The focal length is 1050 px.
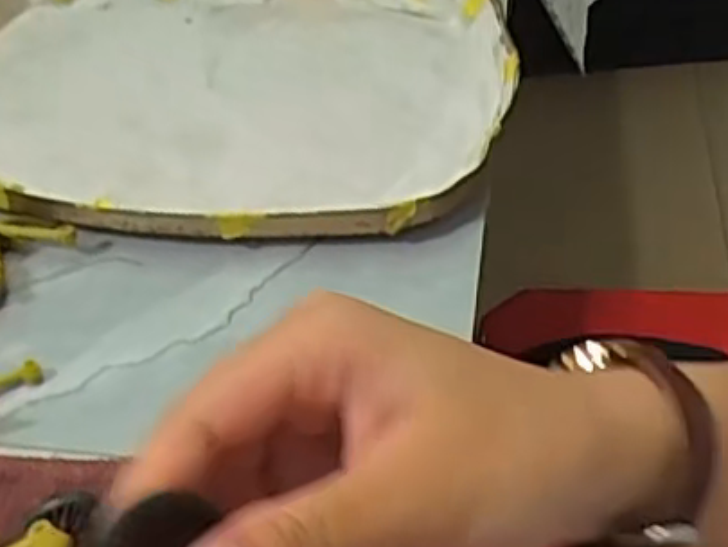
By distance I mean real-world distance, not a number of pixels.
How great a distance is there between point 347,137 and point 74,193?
12.9 centimetres

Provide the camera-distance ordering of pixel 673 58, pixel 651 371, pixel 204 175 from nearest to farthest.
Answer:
pixel 651 371 < pixel 204 175 < pixel 673 58

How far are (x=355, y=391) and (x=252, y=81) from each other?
33.2 centimetres

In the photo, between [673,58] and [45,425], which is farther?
[673,58]

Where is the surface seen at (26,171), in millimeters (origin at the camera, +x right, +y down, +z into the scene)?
(-154, -46, 485)

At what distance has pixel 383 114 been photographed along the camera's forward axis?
20.55 inches

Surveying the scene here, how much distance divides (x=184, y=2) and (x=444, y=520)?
0.439m

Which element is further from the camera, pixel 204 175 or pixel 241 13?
pixel 241 13

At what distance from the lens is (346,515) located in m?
0.210

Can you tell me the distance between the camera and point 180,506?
211 millimetres

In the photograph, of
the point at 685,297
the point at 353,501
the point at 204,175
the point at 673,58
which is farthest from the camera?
the point at 673,58

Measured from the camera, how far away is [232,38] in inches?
22.12

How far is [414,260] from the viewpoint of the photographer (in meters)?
0.444

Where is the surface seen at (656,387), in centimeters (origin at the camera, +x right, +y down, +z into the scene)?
(7.4, 2.9, 26.4)

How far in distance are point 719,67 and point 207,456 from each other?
1.901 metres

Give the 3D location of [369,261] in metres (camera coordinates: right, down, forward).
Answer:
(0.002, -0.005, 0.443)

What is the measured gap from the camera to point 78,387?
1.295 feet

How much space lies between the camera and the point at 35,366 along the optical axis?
0.393 metres

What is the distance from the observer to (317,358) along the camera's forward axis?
9.06 inches

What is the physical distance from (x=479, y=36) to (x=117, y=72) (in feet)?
0.616

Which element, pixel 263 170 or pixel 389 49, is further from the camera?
pixel 389 49

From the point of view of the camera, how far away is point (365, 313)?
0.792 ft

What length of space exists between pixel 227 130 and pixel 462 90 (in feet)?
0.400
